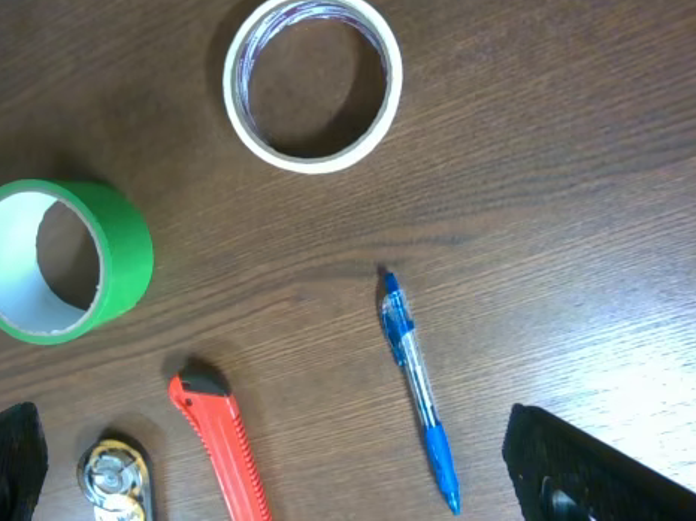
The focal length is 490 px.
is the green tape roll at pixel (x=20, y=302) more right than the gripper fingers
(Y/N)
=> N
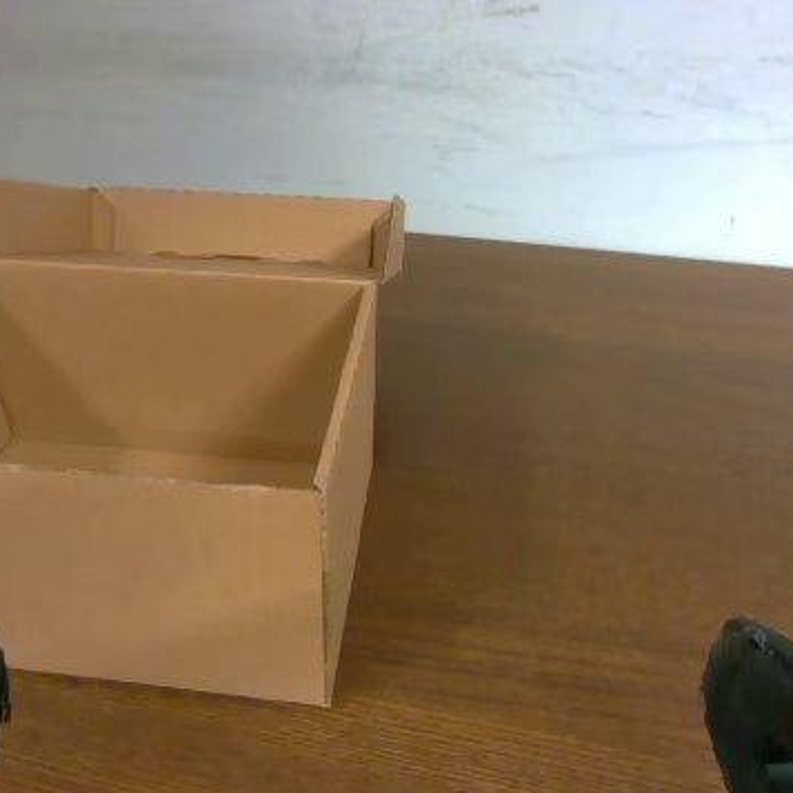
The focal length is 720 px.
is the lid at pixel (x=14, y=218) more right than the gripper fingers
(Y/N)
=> N
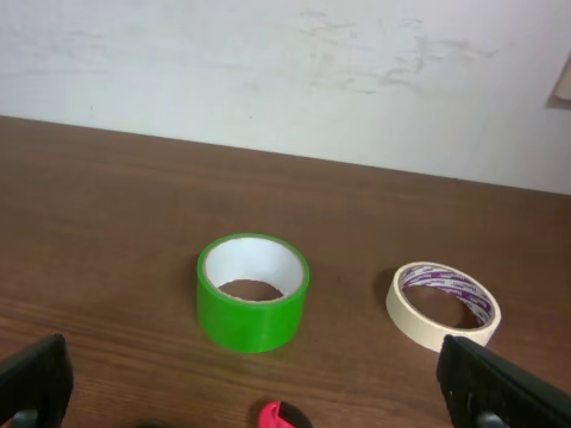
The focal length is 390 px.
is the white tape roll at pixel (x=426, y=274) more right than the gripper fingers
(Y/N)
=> Y
